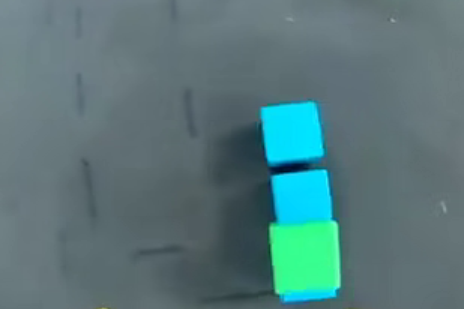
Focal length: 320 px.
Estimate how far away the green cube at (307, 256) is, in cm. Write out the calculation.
Actual span ≈ 3.0 cm
Edges: (272, 259), (338, 254)
Span in the image = √((338 − 272)² + (259 − 254)²) = 66 px
Distance from the camera = focal length × actual span / span in the image = 320 × 3.0 / 66 = 14.5 cm
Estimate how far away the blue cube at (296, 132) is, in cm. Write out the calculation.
Actual span ≈ 3.1 cm
Edges: (263, 137), (321, 130)
Span in the image = √((321 − 263)² + (137 − 130)²) = 58 px
Distance from the camera = focal length × actual span / span in the image = 320 × 3.1 / 58 = 17.1 cm
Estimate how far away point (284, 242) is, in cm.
13.5
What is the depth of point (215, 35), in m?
0.197
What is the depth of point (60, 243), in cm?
21.6
